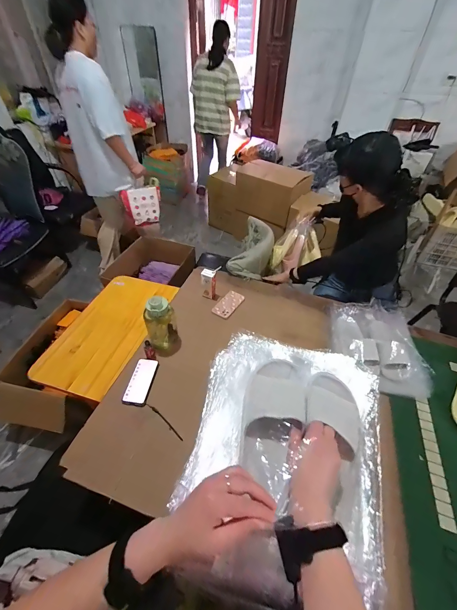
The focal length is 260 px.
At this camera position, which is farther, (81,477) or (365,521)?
(81,477)

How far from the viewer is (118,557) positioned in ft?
1.079

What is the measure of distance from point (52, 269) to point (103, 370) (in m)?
1.584

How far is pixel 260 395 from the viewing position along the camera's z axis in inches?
20.88

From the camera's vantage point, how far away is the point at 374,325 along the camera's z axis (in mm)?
1121

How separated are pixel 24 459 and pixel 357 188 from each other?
2.010 metres

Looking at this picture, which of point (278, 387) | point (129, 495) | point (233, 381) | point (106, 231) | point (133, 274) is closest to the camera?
point (278, 387)

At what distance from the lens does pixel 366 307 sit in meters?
1.159

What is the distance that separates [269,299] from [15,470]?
1.525m

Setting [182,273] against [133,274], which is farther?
[133,274]

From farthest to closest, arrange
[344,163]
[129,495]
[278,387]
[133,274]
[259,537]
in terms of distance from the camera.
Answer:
[133,274]
[344,163]
[129,495]
[278,387]
[259,537]

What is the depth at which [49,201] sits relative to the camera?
2.173m

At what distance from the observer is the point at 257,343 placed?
0.689 meters

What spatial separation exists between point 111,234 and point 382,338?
6.785ft

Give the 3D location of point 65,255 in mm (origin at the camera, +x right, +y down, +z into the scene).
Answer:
(-1447, -443, 2326)

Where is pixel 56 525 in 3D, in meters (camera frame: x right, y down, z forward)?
(-0.567, 0.728, 0.865)

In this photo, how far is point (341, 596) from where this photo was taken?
325 millimetres

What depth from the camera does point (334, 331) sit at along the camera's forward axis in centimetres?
109.4

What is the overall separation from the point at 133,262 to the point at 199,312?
0.777 m

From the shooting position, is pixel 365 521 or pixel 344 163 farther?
pixel 344 163

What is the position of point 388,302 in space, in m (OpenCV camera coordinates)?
(0.847, -0.013, 1.383)

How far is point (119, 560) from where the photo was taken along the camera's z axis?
328 millimetres

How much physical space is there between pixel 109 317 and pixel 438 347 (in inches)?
53.12
